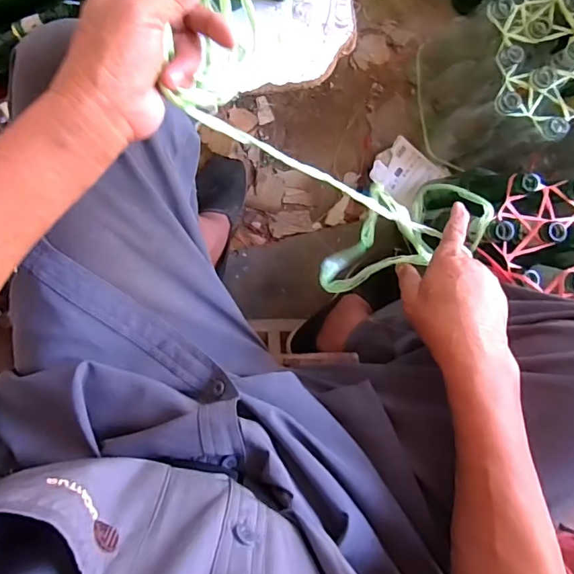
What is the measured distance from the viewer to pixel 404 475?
43.4 centimetres

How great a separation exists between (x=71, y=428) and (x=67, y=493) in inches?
5.80

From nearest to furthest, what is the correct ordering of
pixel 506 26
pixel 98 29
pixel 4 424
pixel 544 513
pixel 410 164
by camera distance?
pixel 98 29 < pixel 544 513 < pixel 4 424 < pixel 506 26 < pixel 410 164

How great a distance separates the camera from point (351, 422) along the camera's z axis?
453 mm

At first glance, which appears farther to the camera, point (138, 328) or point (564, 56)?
point (564, 56)

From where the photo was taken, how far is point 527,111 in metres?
0.59

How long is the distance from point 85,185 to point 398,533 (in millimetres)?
363

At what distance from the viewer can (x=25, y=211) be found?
0.945ft

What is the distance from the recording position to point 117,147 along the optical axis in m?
0.30

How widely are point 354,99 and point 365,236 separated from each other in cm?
38.8

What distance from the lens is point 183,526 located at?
300mm

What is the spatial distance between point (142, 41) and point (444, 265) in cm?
30.8

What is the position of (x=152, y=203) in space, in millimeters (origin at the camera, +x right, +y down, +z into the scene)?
(-121, -79, 413)

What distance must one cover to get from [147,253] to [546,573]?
14.80 inches

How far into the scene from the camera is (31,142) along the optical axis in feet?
0.86

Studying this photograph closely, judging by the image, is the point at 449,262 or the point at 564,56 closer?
the point at 449,262

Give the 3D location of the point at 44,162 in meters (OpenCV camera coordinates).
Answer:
(-0.148, -0.078, 0.274)

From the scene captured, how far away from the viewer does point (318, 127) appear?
830 millimetres

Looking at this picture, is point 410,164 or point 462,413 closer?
point 462,413

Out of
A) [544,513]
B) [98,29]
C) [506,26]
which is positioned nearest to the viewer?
[98,29]

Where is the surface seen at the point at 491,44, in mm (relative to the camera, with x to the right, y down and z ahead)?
(305, -364, 650)

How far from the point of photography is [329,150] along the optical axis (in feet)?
2.71

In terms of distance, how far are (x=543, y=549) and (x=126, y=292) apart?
36.3 centimetres
